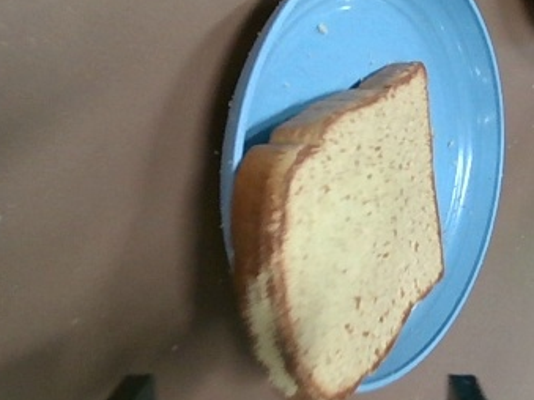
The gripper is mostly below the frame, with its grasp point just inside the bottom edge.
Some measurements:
<question>Before grasping the blue plate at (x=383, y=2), should you move the gripper right?</question>
<answer>Yes</answer>
<question>What's the z-distance of the bread slice from the camera? Use mm. Tell me briefly.</question>
<answer>Depth: 222 millimetres.</answer>
<question>In tool terms, how much left/right and up/down until the tool tip points at the bread slice? Use mm. Tell me briefly.</question>
<answer>Correction is 9 millimetres right and 37 millimetres up.</answer>
<question>What forward advance puts the fingertips level with the blue plate? Use mm. Tell me briefly.</question>
<answer>132 millimetres.</answer>
